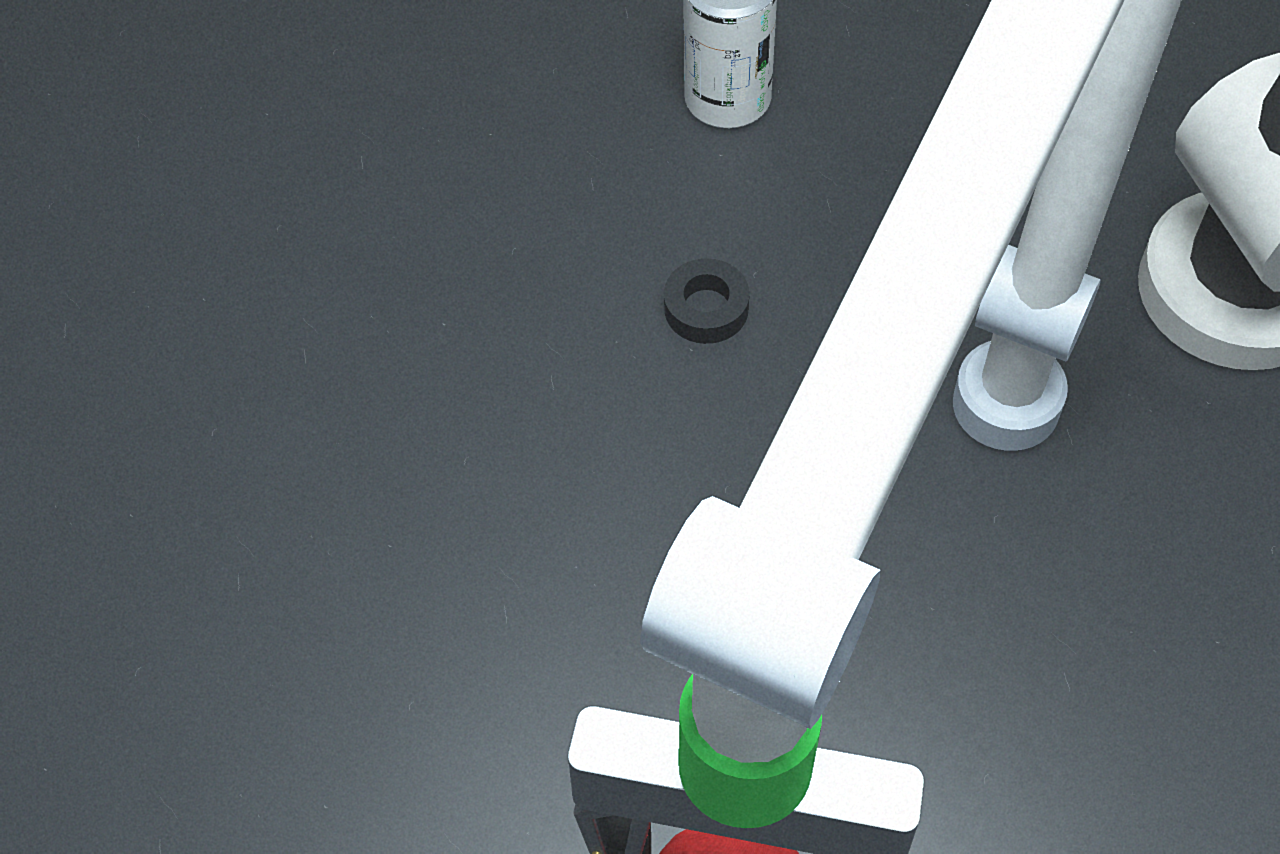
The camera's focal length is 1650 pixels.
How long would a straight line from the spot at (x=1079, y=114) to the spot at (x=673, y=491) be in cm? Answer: 36.9 cm
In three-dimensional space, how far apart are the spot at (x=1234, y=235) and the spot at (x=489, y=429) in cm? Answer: 49.7 cm
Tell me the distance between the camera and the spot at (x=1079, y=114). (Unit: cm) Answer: 85.5 cm
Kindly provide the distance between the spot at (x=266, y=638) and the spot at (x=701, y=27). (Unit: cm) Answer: 51.2 cm
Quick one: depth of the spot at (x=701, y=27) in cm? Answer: 115.5 cm
